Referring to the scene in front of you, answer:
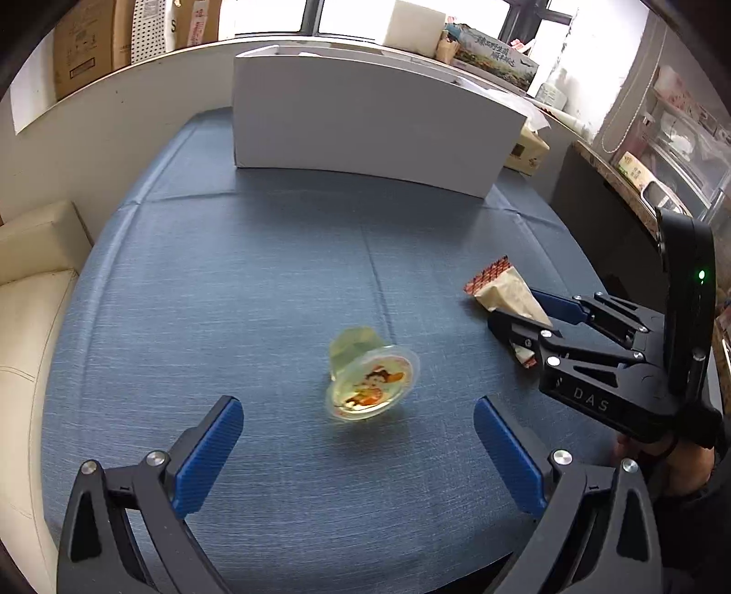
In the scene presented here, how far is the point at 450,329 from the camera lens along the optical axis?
7.07 inches

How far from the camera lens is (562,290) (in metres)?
0.237

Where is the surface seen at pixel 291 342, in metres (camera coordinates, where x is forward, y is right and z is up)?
(0.154, -0.039, -0.014)

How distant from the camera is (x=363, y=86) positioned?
181 millimetres

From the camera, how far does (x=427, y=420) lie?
144 millimetres

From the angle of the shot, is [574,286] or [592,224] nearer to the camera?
[574,286]

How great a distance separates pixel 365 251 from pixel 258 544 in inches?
7.71

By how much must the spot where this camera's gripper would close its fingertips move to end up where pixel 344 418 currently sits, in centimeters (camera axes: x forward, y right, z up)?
(0.4, -0.8, -1.6)

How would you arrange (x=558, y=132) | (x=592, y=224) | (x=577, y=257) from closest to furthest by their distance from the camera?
(x=577, y=257) → (x=558, y=132) → (x=592, y=224)

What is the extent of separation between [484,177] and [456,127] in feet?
0.247

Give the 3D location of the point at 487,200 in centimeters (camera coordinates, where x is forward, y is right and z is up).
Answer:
(29.5, 15.4, 14.1)

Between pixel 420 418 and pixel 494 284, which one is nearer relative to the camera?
pixel 420 418

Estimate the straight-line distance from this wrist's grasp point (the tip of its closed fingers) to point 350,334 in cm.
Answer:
2.7

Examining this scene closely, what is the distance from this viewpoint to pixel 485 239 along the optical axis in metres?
0.246

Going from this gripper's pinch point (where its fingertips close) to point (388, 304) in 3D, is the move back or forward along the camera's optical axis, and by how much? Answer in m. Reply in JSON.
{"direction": "forward", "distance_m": 0.050}

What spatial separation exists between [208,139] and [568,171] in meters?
0.833

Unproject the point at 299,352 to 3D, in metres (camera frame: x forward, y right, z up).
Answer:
(0.151, -0.034, -0.020)

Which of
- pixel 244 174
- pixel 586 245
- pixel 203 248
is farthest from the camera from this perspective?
pixel 586 245

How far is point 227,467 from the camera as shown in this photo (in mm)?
111

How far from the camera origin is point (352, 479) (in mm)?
121

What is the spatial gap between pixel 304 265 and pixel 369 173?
146 mm

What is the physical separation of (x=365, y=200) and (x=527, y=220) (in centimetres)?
21.6

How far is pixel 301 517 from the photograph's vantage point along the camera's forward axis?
106 mm

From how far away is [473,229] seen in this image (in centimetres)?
25.1

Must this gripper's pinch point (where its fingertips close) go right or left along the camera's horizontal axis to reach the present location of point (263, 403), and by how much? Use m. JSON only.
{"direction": "left", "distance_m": 0.049}

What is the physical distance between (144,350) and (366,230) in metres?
0.180

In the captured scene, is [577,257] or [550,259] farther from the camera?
[577,257]
